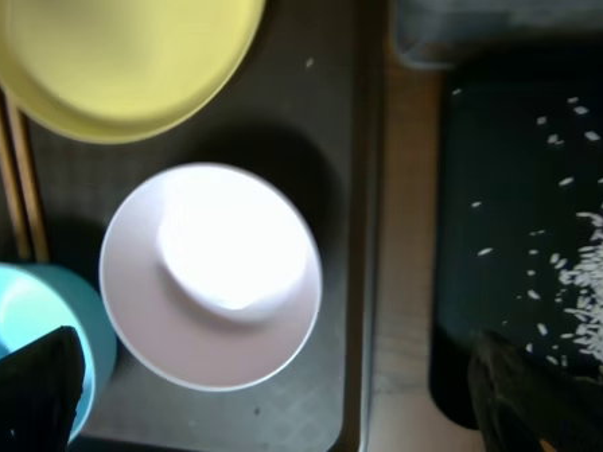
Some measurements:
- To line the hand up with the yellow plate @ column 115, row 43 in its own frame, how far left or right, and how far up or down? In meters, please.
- Aligning the claw with the yellow plate @ column 115, row 43 in the tool frame takes 0.098 m to the left and 0.052 m up.
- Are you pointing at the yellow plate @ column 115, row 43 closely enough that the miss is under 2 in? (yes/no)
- no
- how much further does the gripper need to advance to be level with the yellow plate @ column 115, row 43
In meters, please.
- Roughly 0.214 m.
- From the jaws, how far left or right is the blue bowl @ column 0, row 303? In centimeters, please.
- Roughly 18.6 cm to the left for the blue bowl @ column 0, row 303.
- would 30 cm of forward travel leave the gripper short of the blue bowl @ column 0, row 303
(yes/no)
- no
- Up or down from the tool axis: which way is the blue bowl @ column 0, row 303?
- For pointing at the blue bowl @ column 0, row 303, the required vertical shift in gripper coordinates is down.
